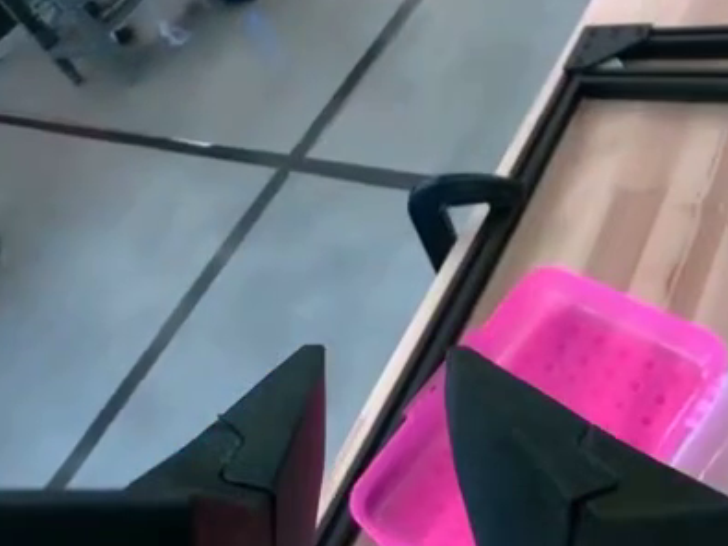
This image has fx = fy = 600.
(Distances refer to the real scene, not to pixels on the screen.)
As the crow flies, the spot at column 432, row 98 to the spot at column 56, row 168 is 2.00 m.
Measured from the camera, the spot at column 293, row 128 is 2.37 m away.
Of the spot at column 432, row 98 and the spot at column 277, row 50, the camera is farther from the spot at column 277, row 50.
The distance of the spot at column 78, row 238 from the spot at column 277, row 50 is about 1.26 m.
The spot at column 78, row 238 appears at a camera distance of 2.48 m.
The depth of the spot at column 56, row 168 is 2.97 m.
